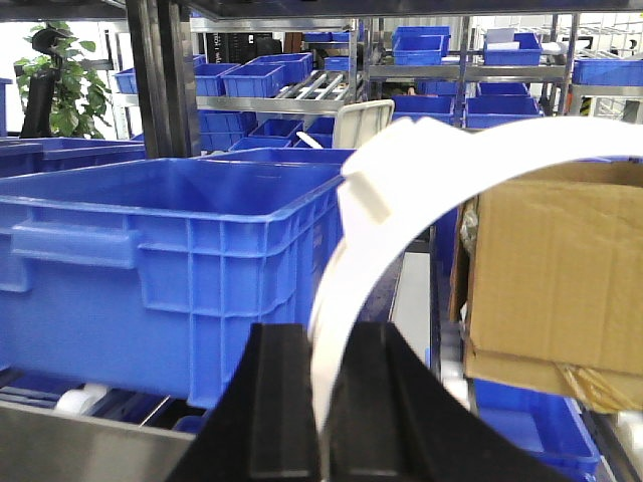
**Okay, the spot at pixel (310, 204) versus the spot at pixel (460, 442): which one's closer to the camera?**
The spot at pixel (460, 442).

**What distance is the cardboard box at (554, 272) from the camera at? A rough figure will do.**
424 millimeters.

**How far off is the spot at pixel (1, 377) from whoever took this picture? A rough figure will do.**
450 millimeters.

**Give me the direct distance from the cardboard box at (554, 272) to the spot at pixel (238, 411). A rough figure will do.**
399 millimeters.

